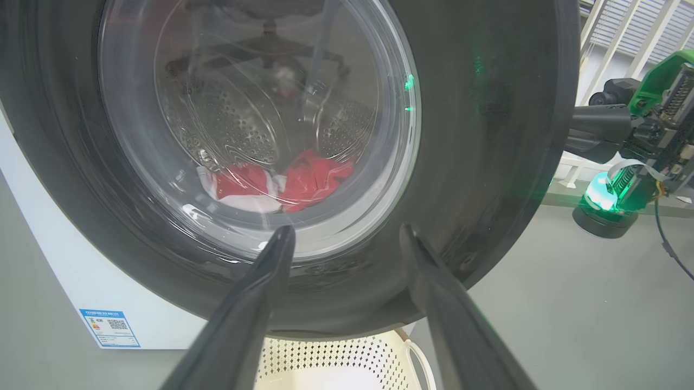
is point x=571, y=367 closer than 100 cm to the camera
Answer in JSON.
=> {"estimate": true}
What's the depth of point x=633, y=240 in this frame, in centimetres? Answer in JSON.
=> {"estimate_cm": 123.0}
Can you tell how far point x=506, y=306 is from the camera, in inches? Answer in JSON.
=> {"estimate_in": 29.6}
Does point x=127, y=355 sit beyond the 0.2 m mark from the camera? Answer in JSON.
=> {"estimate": true}
